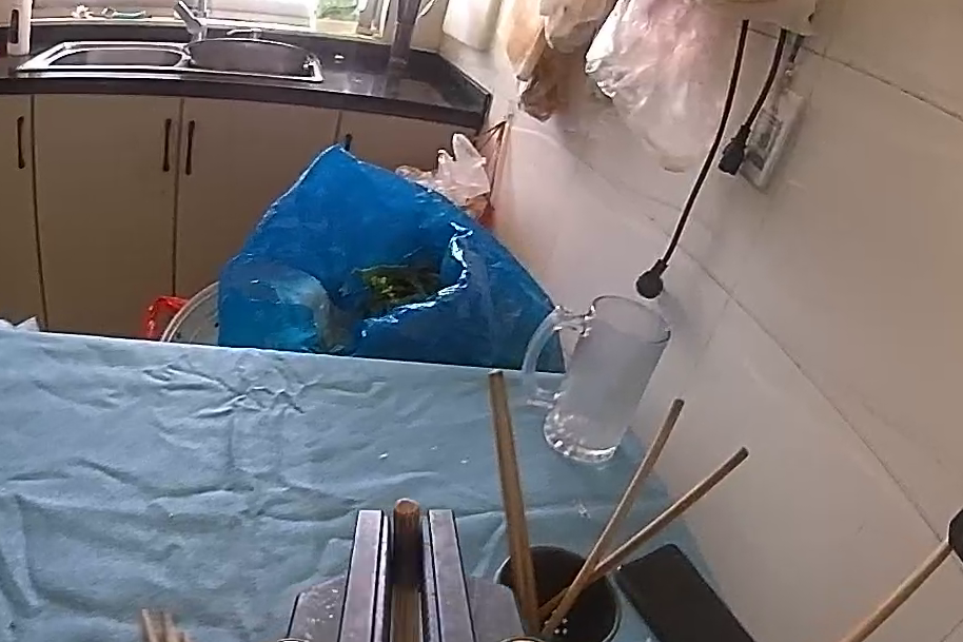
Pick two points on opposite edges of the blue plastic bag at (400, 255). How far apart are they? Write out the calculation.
True size: about 38.4 cm
Endpoints: (246, 243), (522, 266)
Size in pixels = sqrt((522 - 246)^2 + (266 - 243)^2) = 277 px
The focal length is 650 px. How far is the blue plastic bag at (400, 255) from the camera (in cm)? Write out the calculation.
Depth = focal length * true size / size in pixels = 650 * 38.4 / 277 = 90.1 cm
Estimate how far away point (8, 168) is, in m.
1.315
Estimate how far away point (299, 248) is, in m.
0.853
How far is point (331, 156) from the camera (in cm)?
83.7
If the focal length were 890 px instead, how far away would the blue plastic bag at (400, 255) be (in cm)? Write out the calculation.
Depth = focal length * true size / size in pixels = 890 * 38.4 / 277 = 123.4 cm
